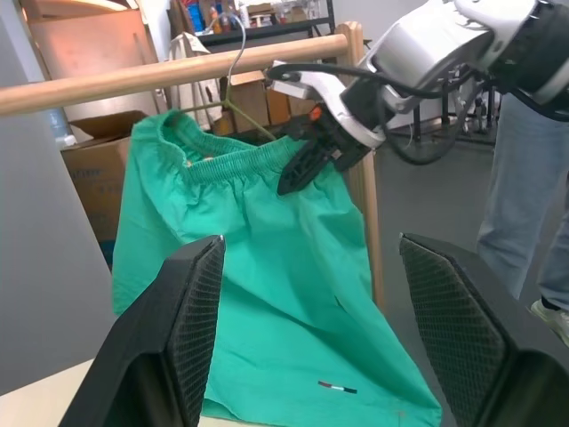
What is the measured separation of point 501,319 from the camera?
0.06 metres

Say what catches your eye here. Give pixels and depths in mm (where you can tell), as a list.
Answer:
- shorts [268,266]: 374 mm
- wooden rail [179,75]
- wire hanger [227,102]

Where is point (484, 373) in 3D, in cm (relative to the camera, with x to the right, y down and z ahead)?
(3.8, 3.0, 6.6)

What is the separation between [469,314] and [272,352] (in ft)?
1.03

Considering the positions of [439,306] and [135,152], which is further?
[135,152]

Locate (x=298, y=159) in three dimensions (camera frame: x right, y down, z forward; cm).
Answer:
(1.2, -5.2, 33.1)

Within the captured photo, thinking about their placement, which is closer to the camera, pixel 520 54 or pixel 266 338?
pixel 520 54

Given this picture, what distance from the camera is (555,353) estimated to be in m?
0.06

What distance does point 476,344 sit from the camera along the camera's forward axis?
68 mm

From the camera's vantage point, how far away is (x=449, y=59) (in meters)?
0.26

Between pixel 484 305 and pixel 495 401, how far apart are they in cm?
1.8

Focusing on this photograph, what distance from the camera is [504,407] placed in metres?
0.06

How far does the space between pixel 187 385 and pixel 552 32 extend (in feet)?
1.10

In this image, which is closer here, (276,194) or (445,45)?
(445,45)

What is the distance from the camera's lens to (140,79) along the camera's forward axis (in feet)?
1.75

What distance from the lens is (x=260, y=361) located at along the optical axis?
351 millimetres

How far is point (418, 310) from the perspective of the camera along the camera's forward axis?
0.10 metres

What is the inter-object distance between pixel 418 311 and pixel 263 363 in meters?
0.29
